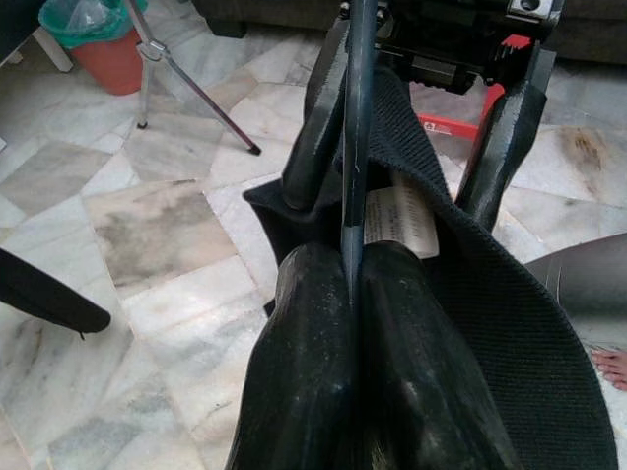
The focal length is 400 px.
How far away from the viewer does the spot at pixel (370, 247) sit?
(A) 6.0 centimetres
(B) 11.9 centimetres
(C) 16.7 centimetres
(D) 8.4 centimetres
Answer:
D
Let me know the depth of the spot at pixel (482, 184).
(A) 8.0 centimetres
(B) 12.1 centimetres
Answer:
B
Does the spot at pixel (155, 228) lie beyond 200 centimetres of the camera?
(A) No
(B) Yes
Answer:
A
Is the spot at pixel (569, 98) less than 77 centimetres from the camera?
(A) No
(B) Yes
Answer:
A
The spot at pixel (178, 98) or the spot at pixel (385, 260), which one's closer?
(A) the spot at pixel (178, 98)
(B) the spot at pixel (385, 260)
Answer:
B
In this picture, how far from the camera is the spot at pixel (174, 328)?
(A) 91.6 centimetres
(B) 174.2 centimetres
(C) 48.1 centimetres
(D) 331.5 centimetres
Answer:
A
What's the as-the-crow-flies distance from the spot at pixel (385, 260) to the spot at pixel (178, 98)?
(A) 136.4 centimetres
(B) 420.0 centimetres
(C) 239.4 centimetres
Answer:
A
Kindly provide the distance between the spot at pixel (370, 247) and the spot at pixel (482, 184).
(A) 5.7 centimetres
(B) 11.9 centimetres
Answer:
A
